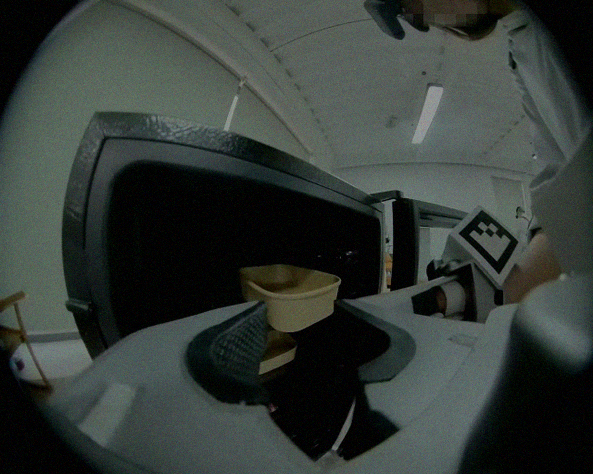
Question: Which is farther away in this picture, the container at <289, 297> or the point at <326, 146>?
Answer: point at <326, 146>

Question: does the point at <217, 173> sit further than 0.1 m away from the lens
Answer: No

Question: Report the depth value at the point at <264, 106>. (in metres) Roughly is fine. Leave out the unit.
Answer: 1.3

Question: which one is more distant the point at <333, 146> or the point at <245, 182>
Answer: point at <333, 146>

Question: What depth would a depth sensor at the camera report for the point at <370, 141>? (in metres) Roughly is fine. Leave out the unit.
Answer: 2.3

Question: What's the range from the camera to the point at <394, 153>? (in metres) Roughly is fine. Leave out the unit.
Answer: 2.6

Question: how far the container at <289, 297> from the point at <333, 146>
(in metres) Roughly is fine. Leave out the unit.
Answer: 3.3

